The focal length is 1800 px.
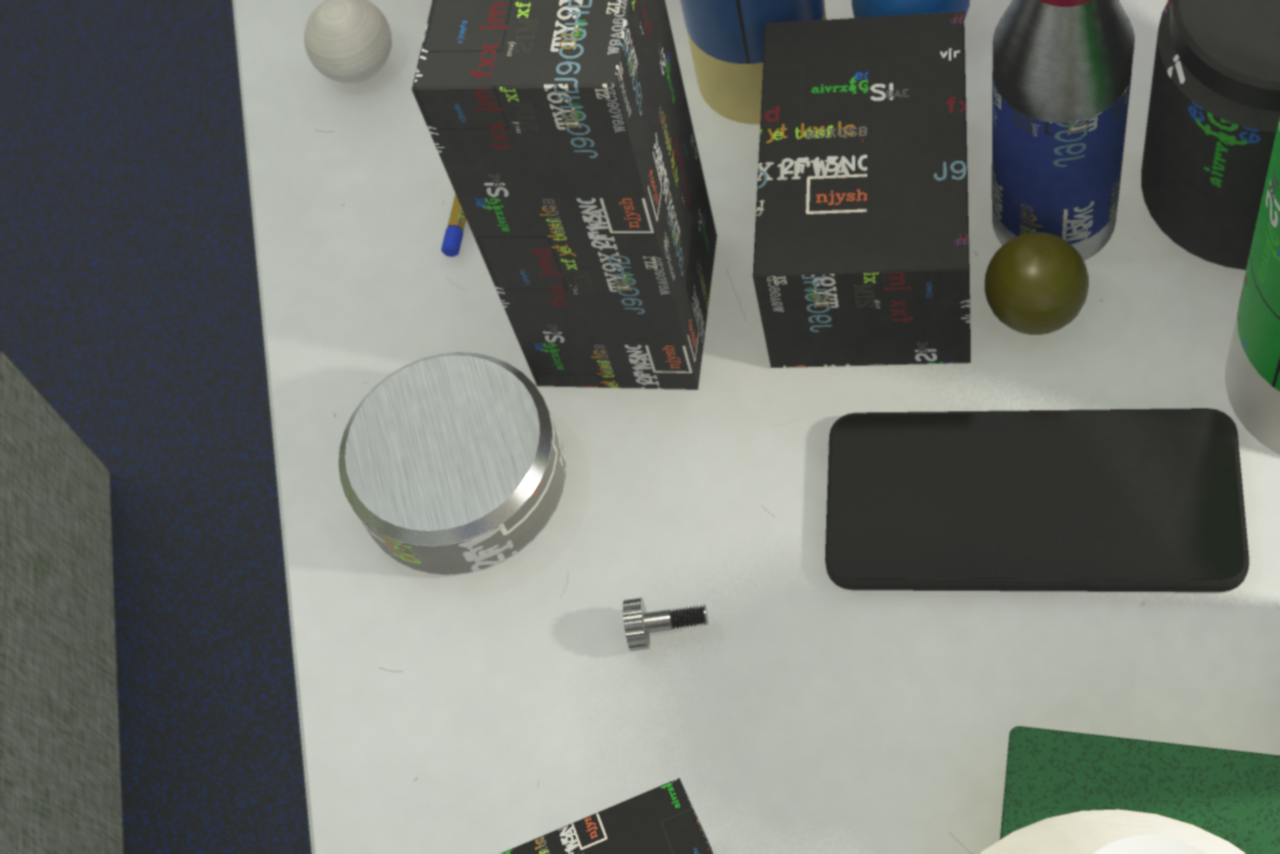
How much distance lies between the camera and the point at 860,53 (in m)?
0.709

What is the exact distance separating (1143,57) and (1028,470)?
0.691 feet

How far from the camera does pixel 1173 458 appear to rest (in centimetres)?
66.6

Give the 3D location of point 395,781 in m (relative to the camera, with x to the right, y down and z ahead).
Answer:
(-0.090, 0.131, 0.664)

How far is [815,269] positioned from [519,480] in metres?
0.136

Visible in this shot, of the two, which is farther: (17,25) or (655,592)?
(17,25)

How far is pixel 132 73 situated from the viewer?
1.795m

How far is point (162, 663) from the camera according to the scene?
146.2 centimetres

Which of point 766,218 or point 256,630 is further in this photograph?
point 256,630

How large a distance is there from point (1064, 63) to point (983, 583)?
18.7 centimetres

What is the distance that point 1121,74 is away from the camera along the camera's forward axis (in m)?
0.635

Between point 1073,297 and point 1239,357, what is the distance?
6.5 centimetres

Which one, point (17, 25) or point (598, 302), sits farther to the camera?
point (17, 25)

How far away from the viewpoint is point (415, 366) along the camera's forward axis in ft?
2.331

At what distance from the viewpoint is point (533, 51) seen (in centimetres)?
57.5

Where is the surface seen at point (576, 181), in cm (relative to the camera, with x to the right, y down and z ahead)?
(-2.2, -8.3, 60.9)

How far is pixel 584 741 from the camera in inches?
25.95
